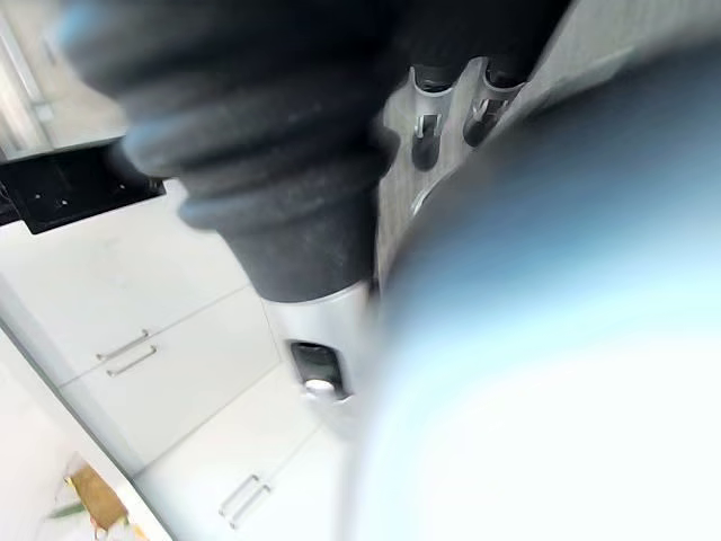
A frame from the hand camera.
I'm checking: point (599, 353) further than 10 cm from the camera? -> no
